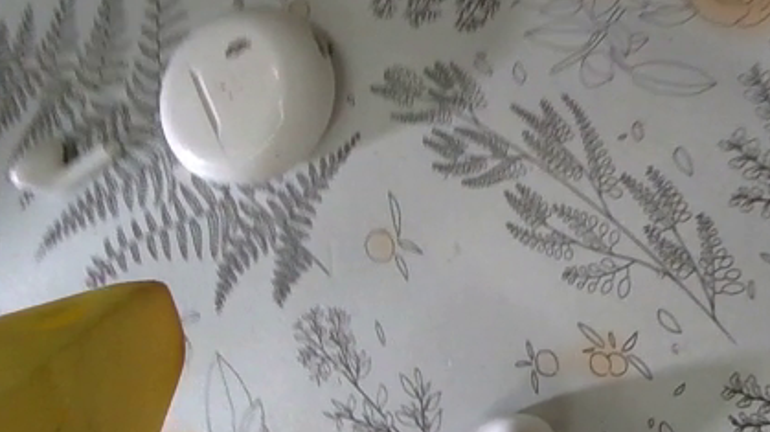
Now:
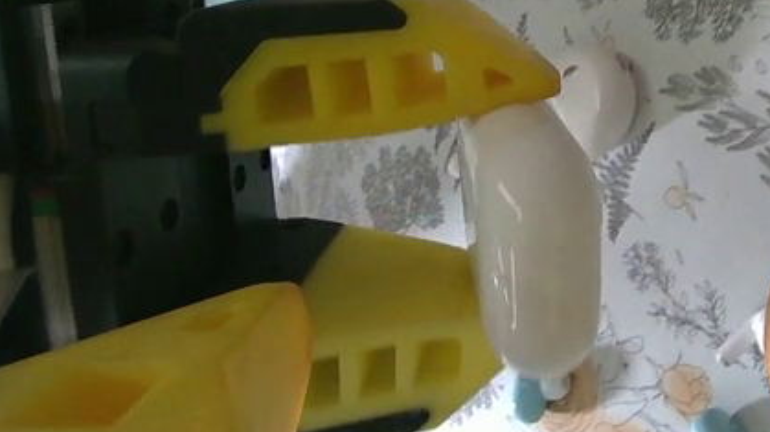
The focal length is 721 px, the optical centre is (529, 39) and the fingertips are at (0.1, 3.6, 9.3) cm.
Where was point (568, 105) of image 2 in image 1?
[228, 100]
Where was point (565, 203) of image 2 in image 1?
out of view
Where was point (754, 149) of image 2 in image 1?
[500, 186]
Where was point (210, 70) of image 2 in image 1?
out of view
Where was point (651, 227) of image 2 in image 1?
[341, 285]
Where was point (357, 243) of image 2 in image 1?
out of view
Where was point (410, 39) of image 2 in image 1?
out of view
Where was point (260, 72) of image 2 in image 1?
out of view
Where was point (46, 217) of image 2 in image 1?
out of view
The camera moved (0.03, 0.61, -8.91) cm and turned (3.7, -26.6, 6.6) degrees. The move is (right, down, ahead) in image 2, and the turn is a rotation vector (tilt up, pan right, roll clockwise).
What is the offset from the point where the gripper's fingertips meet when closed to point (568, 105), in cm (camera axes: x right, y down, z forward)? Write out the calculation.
Match in image 1: (228, 100)
Lens distortion: small
Without the rotation = (228, 100) rotated by (-3.7, 26.6, -6.6) degrees = (588, 155)
Parallax in y = 155 − 105 = 50 px
Pixels from centre = 155 − 39 = 116 px
Depth = (focal length × move down − pixels from centre × move ahead) / parallax = (721 × 0.61 − 116 × (-8.91)) / 50 = (439.81 − (-1033.56)) / 50 = 1473.37 / 50 = 29.5 cm
Right of the camera = (x − centre x) × depth / focal length = (568 − 529) × 29.5 / 721 = 1.6 cm
Down from the camera = (y − centre y) × depth / focal length = (105 − 39) × 29.5 / 721 = 2.7 cm
From the fingertips = (right, down, depth) − fingertips = (1.6, 2.7, 29.5) − (0.1, 3.6, 9.3) = (1.5, -0.9, 20.2) cm
If I closed now, would that point be between the fingertips? no
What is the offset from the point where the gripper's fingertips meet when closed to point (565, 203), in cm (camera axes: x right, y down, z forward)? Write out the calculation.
Match in image 1: out of view, so can't triangulate
Depth ≈ 12.1 cm
Right of the camera = (x − centre x) × depth / focal length = (565 − 529) × 12.1 / 721 = 0.6 cm
Down from the camera = (y − centre y) × depth / focal length = (203 − 39) × 12.1 / 721 = 2.8 cm
From the fingertips = (right, down, depth) − fingertips = (0.6, 2.8, 12.1) − (0.1, 3.6, 9.3) = (0.5, -0.8, 2.8) cm
If I closed now, would that point be between the fingertips? no
